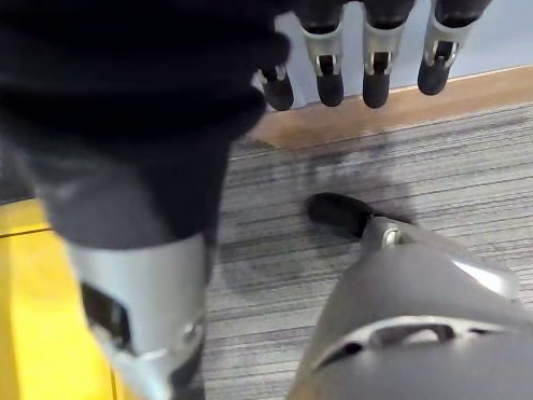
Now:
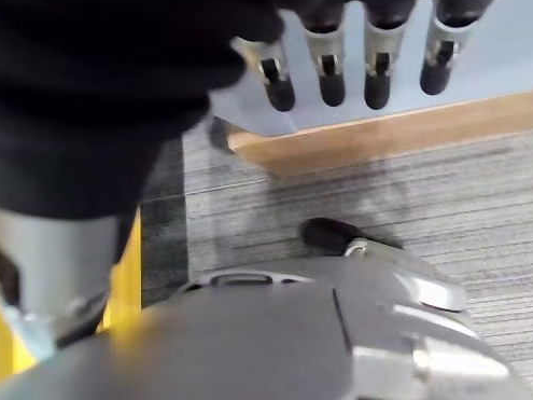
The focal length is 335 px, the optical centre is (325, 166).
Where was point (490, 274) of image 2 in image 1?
[499, 247]
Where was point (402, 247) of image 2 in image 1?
[411, 222]
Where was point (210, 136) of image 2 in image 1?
hidden
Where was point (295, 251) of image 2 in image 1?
[301, 227]
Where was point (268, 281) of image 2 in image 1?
moved
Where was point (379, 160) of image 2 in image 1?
[388, 131]
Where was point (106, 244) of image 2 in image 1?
on the gripper
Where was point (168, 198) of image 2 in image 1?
hidden
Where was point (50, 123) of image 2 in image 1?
on the gripper
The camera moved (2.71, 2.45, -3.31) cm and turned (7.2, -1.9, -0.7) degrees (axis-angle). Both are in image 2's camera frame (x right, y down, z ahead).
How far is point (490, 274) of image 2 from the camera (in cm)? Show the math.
Same point in image 1: (499, 247)
Lens distortion: small
Without the rotation = (499, 247) rotated by (-7.2, 1.9, 0.7) degrees = (519, 298)
Disparity in x = 519 - 490 = 29 px
Pixels from centre = 519 - 325 = 194 px
Depth = (focal length · move right - pixels from centre · move ahead) / disparity = (335 · 2.71 - 194 · (-3.31)) / 29 = (907.85 - (-642.14)) / 29 = 1549.99 / 29 = 53.4 cm
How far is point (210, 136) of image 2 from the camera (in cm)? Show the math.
Same point in image 1: hidden, so can't triangulate
Estimated depth ≈ 62.3 cm
